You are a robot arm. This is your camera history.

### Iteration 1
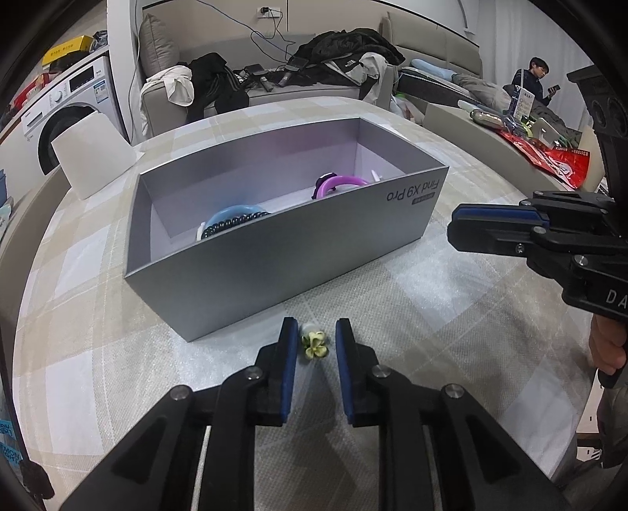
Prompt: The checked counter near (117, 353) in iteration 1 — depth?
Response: about 11.0cm


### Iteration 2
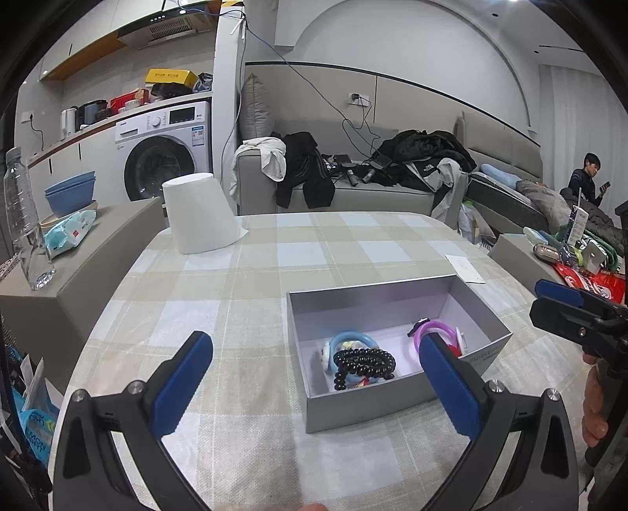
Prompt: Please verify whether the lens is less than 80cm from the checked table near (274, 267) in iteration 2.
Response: yep

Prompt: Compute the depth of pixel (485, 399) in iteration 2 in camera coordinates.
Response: about 5.6cm

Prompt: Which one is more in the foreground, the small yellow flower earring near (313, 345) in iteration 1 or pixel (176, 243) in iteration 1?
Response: the small yellow flower earring near (313, 345) in iteration 1

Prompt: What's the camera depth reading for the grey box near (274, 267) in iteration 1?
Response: about 11.3cm

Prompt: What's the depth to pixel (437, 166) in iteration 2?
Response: about 120.5cm

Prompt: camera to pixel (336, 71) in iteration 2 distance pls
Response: about 136.3cm

